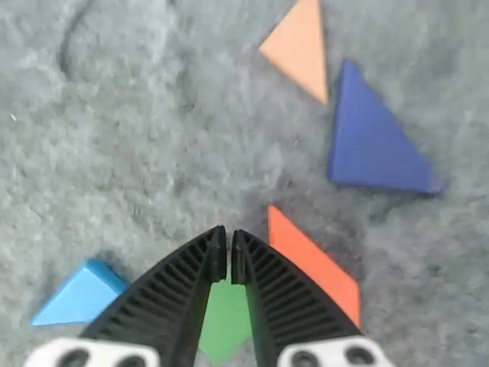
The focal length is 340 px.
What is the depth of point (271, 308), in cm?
9.0
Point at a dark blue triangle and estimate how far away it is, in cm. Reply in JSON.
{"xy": [370, 141], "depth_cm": 13.5}
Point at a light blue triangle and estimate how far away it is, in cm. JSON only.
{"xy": [76, 295], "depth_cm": 13.5}
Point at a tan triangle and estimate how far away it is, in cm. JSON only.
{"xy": [299, 47], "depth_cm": 13.2}
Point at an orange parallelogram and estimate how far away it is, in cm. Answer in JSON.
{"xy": [313, 264], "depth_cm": 13.7}
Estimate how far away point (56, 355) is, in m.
0.070
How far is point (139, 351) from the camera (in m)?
0.072
